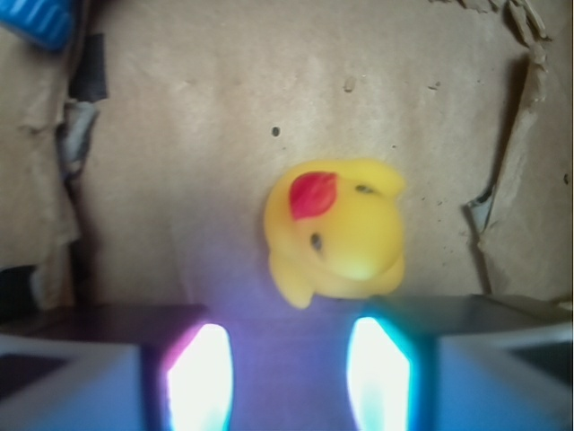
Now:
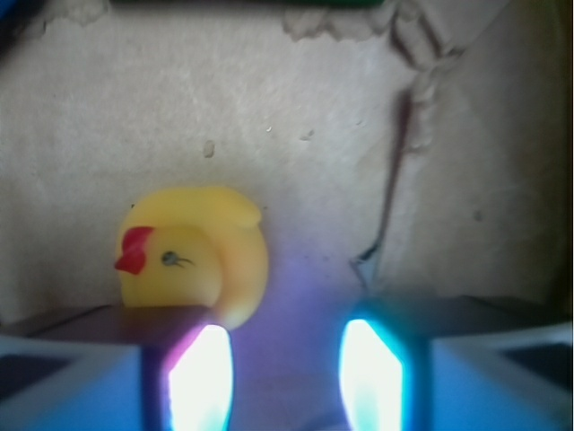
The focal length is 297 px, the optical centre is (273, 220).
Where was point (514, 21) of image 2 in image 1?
out of view
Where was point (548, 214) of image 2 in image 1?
out of view
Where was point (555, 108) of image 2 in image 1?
out of view
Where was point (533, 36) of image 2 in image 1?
out of view
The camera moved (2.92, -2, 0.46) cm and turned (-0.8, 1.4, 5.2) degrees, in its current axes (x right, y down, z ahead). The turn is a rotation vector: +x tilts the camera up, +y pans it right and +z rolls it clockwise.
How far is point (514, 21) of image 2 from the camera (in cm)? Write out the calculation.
Same point in image 1: out of view, so can't triangulate
Depth ~ 7.2 cm
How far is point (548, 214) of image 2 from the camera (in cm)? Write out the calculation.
Same point in image 1: out of view, so can't triangulate
Depth ~ 8.0 cm
